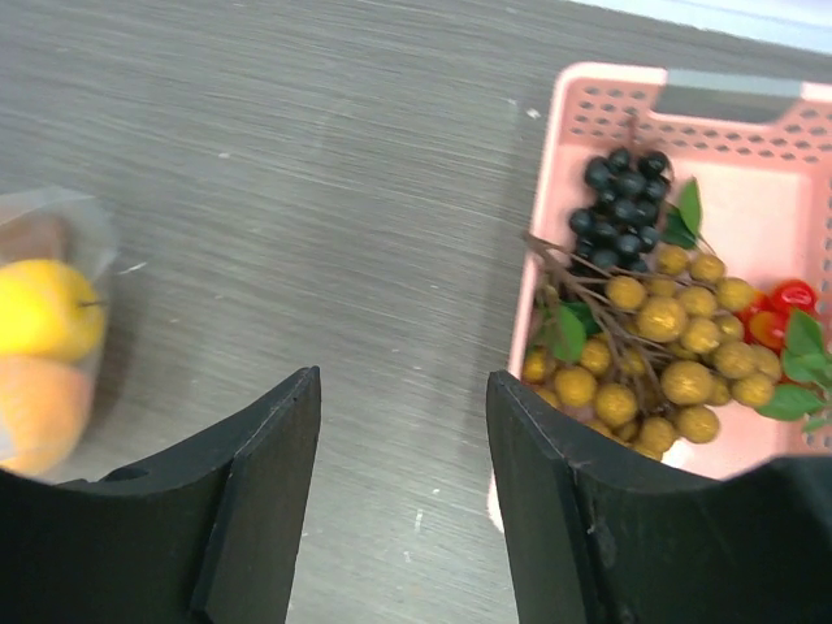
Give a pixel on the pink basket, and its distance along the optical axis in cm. (573, 117), 36 centimetres
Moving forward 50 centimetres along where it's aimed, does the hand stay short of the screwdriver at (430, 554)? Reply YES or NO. I'd need a view that shows the screwdriver, and this one doesn't.
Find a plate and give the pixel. I can't tell, because I don't see any plate.
